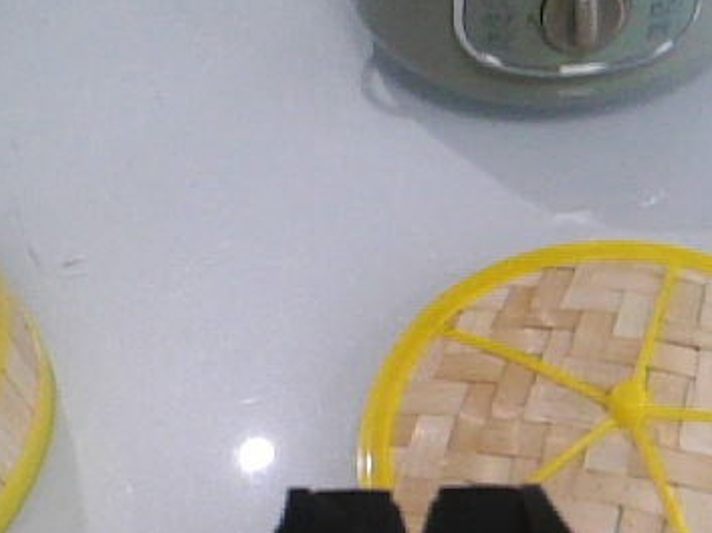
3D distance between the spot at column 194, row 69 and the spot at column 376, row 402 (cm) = 29.1
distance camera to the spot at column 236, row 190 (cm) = 55.4
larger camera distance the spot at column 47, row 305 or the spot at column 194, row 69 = spot at column 194, row 69
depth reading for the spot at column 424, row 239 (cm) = 51.5
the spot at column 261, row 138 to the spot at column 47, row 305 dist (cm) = 15.4
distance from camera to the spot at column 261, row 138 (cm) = 58.1
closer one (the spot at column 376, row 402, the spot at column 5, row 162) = spot at column 376, row 402
